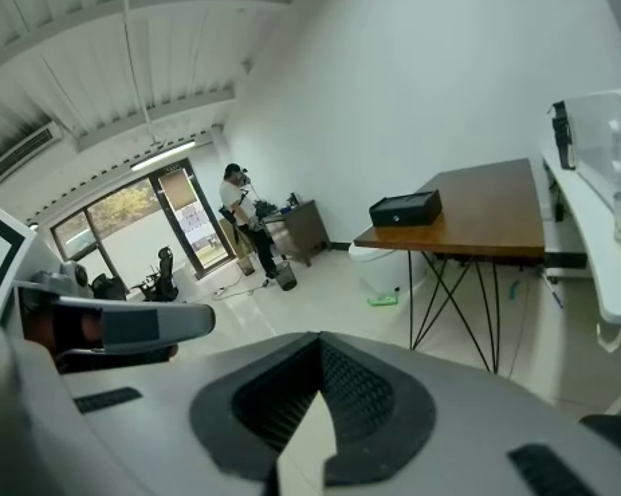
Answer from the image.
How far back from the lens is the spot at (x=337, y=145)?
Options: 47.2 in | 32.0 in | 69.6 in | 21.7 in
69.6 in
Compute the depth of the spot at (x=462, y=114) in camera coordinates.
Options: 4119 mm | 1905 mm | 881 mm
881 mm
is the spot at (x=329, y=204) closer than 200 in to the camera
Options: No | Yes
Yes
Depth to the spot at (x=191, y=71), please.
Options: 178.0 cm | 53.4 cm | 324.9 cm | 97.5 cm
178.0 cm
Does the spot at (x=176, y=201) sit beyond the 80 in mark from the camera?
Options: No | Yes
Yes
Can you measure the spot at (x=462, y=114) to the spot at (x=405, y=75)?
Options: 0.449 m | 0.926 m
0.449 m
